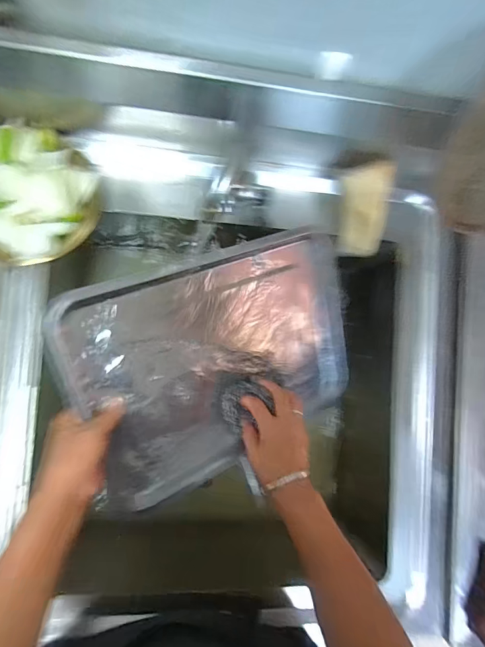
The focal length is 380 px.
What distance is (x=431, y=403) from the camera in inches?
21.89

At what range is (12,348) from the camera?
1.587 feet

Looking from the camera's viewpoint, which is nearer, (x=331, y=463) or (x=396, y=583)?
(x=396, y=583)

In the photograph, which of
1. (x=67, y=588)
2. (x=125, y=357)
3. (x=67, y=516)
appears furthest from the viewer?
(x=67, y=588)

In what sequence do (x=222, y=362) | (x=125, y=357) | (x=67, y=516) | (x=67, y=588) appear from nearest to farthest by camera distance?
(x=67, y=516) < (x=125, y=357) < (x=222, y=362) < (x=67, y=588)

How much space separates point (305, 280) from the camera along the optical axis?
557 mm

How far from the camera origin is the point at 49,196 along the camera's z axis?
0.45 metres

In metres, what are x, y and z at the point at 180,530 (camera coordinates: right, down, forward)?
(-0.123, 0.408, 0.747)

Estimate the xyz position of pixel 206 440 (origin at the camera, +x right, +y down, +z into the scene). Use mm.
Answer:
(-49, 159, 516)

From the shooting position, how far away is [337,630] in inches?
14.66

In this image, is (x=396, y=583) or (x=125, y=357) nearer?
(x=125, y=357)

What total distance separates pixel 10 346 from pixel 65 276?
0.22 meters

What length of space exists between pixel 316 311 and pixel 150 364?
0.858 ft

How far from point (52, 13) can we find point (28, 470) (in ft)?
1.62

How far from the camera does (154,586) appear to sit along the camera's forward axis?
716 mm

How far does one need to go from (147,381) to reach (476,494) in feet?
1.61

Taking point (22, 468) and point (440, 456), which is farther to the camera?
point (440, 456)

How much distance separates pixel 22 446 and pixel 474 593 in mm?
648

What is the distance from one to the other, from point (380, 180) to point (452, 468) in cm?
41.9

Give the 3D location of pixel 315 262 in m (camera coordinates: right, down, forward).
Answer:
(0.107, -0.090, 0.554)

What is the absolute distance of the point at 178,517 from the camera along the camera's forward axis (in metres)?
0.75

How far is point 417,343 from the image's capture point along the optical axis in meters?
0.57

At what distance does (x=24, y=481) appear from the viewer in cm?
47.1
